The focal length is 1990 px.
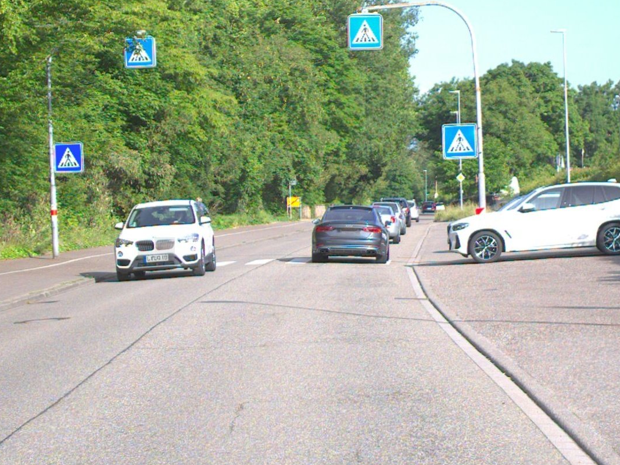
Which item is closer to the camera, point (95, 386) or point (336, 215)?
point (95, 386)

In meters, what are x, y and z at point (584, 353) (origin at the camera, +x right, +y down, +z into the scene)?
(2.41, 1.05, 17.48)

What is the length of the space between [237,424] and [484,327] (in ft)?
31.4

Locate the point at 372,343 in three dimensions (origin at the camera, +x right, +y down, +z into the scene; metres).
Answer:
(0.62, 1.09, 19.63)

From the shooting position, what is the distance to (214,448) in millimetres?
11704

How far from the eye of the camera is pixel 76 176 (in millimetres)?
66864

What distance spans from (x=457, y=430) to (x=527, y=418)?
0.71m

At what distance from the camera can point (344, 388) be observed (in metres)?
15.0

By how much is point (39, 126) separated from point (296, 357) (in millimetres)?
42997

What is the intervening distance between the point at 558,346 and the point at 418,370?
2363 millimetres

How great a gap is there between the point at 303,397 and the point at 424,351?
14.7 feet

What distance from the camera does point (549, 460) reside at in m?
10.9

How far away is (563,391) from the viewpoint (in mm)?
14223

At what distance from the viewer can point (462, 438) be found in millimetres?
11950

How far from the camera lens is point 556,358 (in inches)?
669

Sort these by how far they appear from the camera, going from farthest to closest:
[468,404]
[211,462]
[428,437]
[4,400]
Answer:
1. [4,400]
2. [468,404]
3. [428,437]
4. [211,462]

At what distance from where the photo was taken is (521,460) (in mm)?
11022

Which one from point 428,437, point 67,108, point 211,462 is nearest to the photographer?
point 211,462

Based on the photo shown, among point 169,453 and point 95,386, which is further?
point 95,386

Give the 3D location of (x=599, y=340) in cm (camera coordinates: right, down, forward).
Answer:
(275, 102, 1890)

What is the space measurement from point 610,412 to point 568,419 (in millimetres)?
274

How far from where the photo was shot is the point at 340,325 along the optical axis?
2273 cm

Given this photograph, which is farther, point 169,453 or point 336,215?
point 336,215
